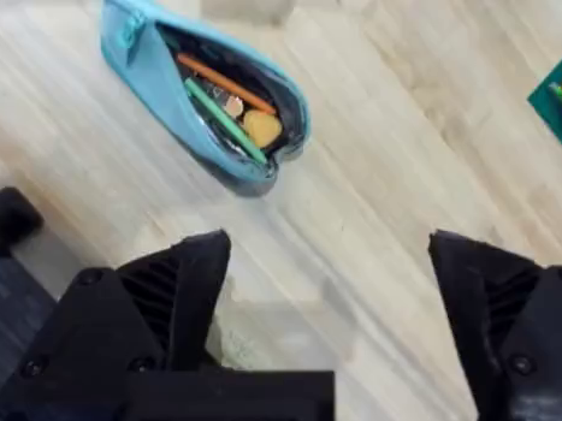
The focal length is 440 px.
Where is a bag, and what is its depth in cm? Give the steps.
Position in the image: (145, 34)
Endpoints: (101, 32), (301, 146)
Size in pixels = √((301 - 101)² + (146 - 32)²) = 230 px
Physical size ≈ 22.0 cm
Depth = focal length · physical size / size in pixels = 440 · 22.0 / 230 = 42.1 cm
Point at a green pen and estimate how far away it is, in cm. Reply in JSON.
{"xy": [254, 152], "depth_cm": 45.4}
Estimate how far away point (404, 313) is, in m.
0.535
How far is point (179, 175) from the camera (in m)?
0.472
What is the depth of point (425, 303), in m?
0.543
